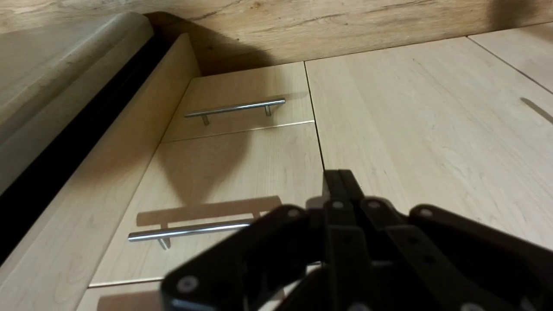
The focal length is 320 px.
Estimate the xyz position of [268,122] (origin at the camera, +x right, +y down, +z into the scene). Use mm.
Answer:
(-20, -65, 611)

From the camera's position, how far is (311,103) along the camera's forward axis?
0.646 m

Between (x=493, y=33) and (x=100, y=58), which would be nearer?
(x=100, y=58)

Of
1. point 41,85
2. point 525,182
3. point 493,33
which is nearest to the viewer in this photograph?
point 525,182

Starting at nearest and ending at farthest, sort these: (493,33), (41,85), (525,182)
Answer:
(525,182) < (41,85) < (493,33)

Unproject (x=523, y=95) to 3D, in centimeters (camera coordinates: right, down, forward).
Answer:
(43.3, -10.8, 56.1)

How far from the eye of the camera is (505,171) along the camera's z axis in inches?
16.50

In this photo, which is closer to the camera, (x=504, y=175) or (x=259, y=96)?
(x=504, y=175)

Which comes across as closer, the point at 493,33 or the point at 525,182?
the point at 525,182

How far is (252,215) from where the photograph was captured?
42.6cm

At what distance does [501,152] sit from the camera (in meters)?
0.449

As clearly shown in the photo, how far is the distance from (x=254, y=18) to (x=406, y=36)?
0.433 meters

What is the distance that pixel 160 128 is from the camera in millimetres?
621

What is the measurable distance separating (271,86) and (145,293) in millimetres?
512

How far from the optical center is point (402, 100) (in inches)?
23.71

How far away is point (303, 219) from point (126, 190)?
0.437m

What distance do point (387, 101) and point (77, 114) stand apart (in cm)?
53.2

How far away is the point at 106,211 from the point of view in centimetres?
43.2

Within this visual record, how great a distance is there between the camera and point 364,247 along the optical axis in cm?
9.4

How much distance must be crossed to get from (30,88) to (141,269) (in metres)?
0.298

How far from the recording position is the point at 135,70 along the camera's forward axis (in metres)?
0.667

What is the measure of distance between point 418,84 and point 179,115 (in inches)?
19.87

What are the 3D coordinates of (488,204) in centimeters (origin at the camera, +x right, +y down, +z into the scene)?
(25.2, 5.9, 38.0)
